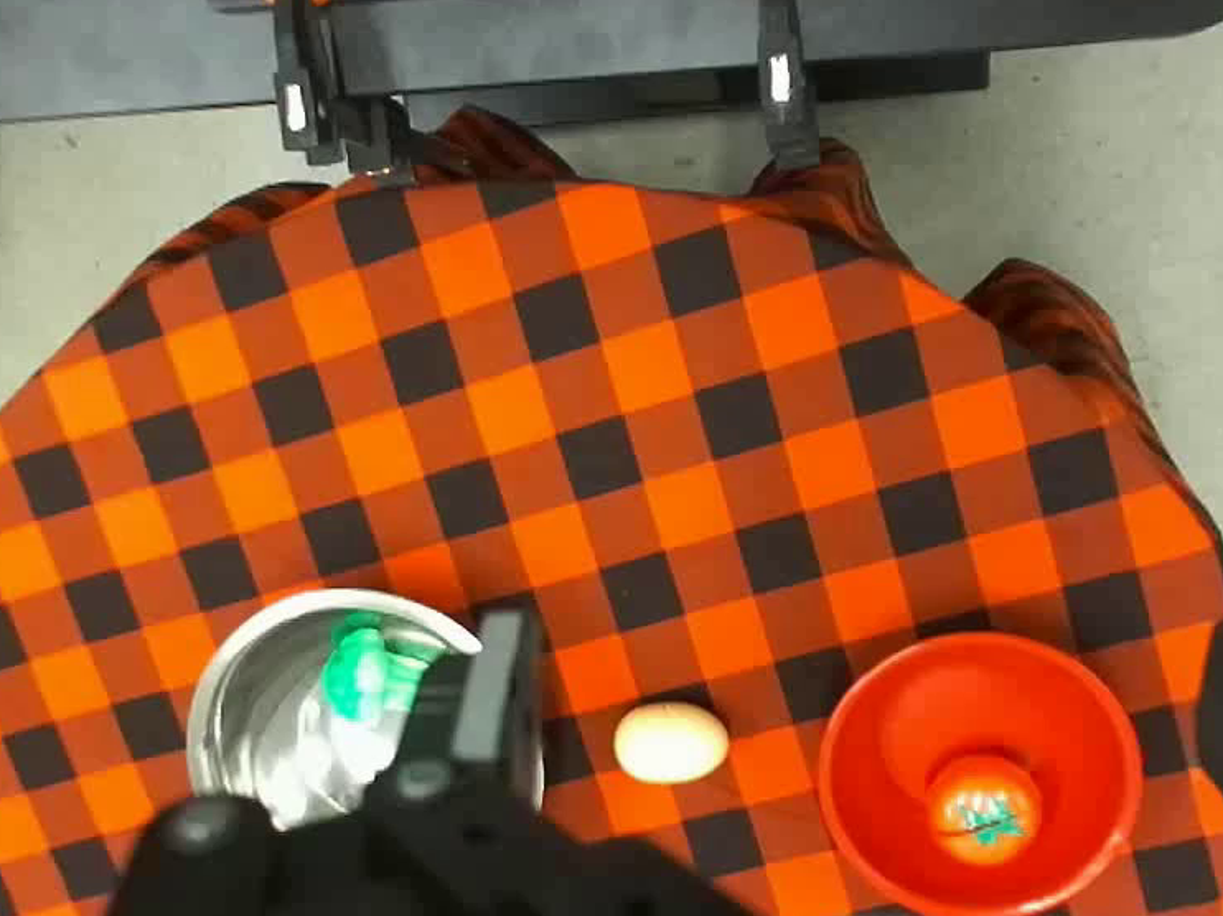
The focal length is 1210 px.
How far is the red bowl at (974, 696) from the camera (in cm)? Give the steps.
True size ~ 16.1 cm
Opposite edges: (862, 679), (1097, 872)
Apparent size = sqrt((1097 - 862)**2 + (872 - 679)**2) = 304 px
Depth = focal length * true size / apparent size = 1210 * 16.1 / 304 = 64.1 cm
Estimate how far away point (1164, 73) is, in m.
1.269
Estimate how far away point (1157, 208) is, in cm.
130.5
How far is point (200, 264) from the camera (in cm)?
68.4
